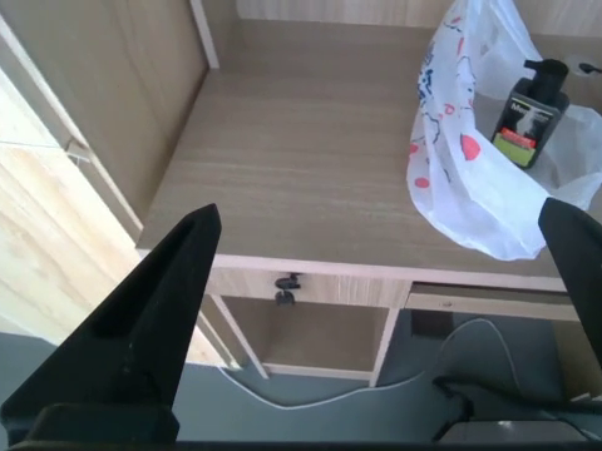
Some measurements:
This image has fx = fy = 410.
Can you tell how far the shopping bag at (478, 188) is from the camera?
about 41.3 centimetres
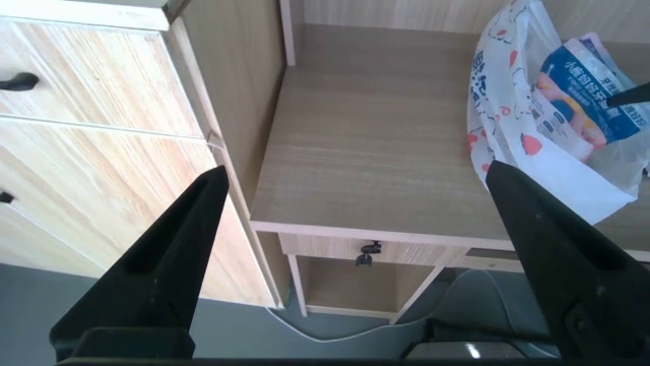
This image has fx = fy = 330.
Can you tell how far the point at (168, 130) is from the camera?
about 36.8 centimetres
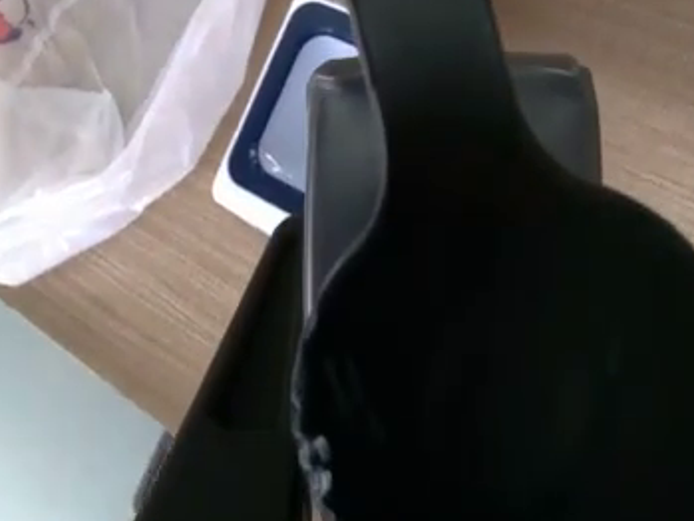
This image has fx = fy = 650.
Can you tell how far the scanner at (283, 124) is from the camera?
about 29.5 centimetres
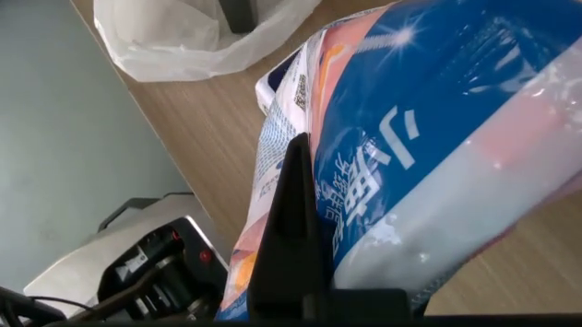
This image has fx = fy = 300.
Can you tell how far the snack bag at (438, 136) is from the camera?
about 5.3 centimetres
